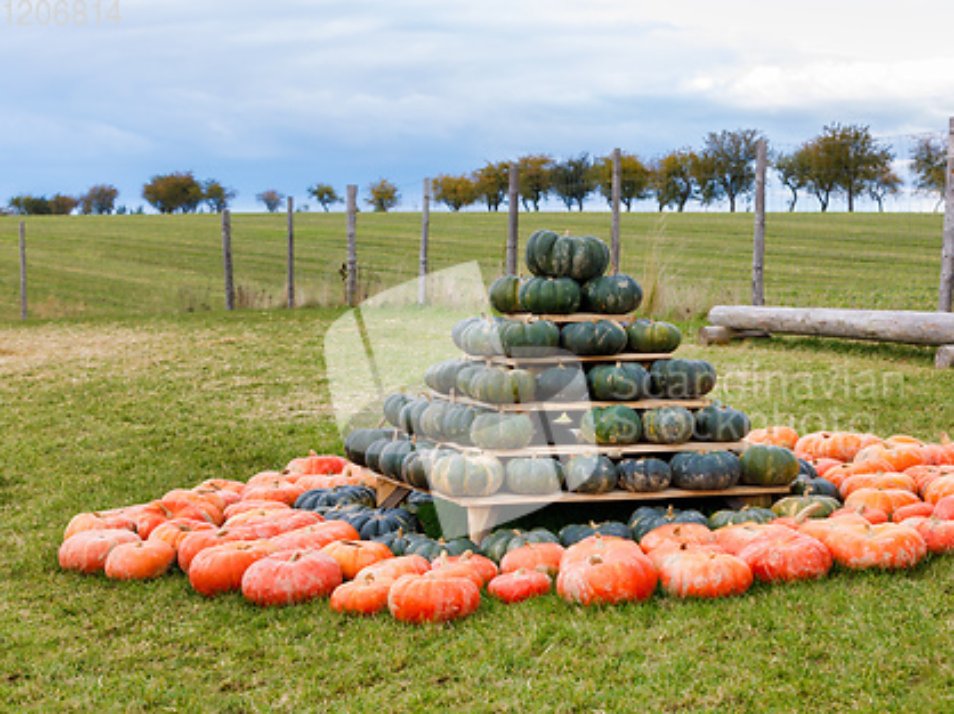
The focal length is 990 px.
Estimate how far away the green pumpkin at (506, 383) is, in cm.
530.1
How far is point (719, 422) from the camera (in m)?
5.578
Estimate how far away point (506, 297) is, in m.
5.773
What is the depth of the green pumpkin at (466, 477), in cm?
509.0
